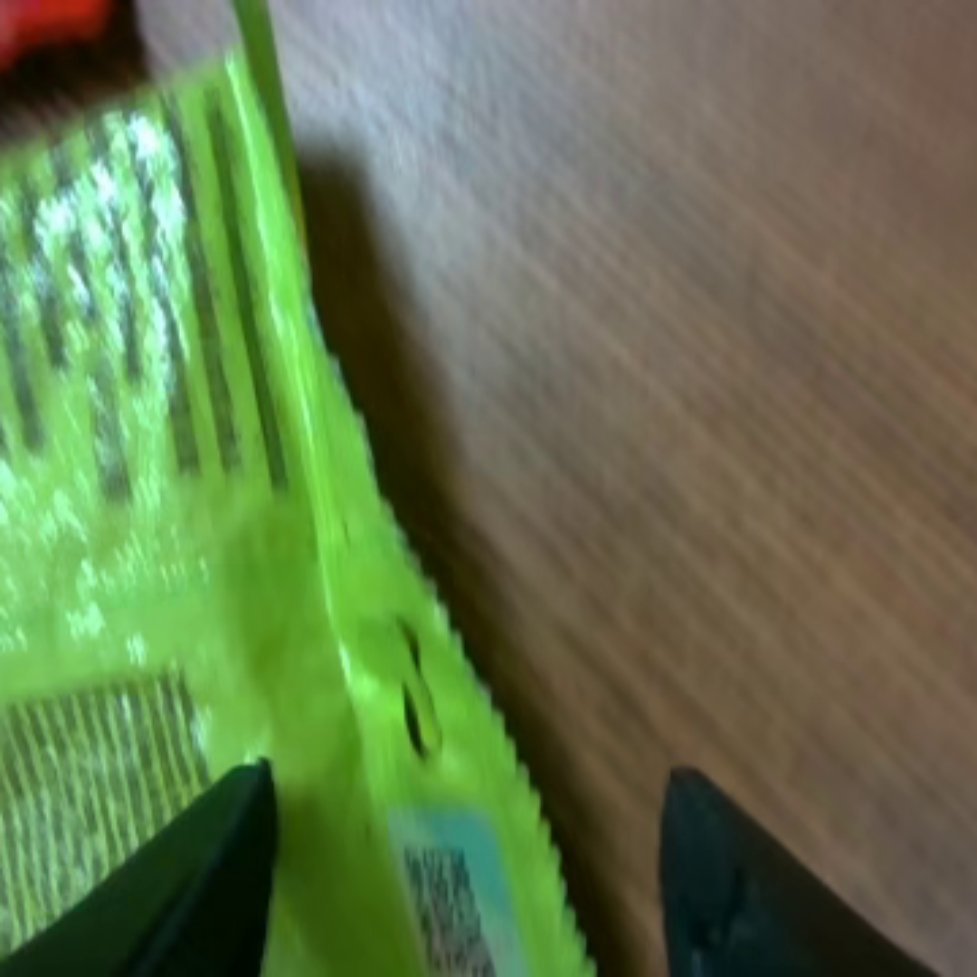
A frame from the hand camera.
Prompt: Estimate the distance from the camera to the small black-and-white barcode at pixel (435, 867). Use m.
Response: 0.099m

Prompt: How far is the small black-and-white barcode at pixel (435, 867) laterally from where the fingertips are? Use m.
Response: 0.003m to the left

